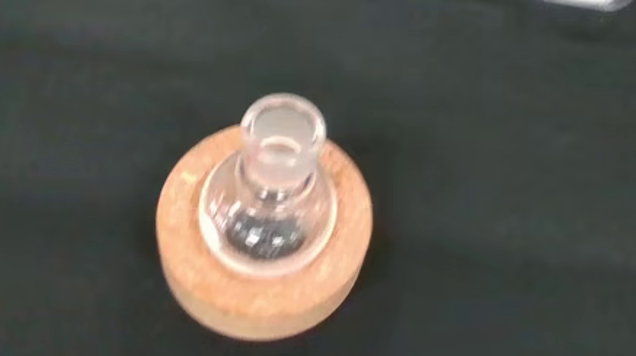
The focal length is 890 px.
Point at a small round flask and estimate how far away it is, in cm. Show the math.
Position in the image: (268, 204)
Edges: (233, 268), (322, 116)
Apparent size = √((322 − 233)² + (268 − 116)²) = 176 px
Real size ≈ 6.3 cm
Depth = focal length × real size / apparent size = 890 × 6.3 / 176 = 31.9 cm
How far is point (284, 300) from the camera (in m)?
0.312
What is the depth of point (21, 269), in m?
0.330
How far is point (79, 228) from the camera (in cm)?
34.1
